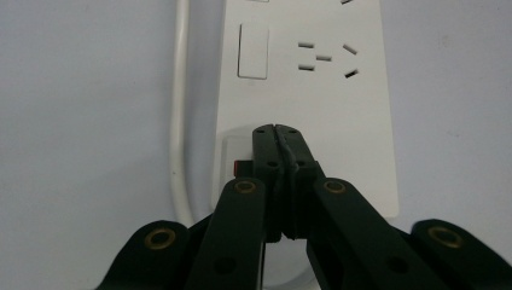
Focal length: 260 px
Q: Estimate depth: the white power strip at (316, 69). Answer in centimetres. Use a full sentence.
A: The white power strip at (316, 69) sits 13.0 cm from the camera.
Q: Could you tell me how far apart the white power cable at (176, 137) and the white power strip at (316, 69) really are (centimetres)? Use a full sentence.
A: The direct distance between the white power cable at (176, 137) and the white power strip at (316, 69) works out to 7.6 cm.
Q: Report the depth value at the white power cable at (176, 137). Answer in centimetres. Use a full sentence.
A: The distance between the lens and the white power cable at (176, 137) is 12.5 cm.
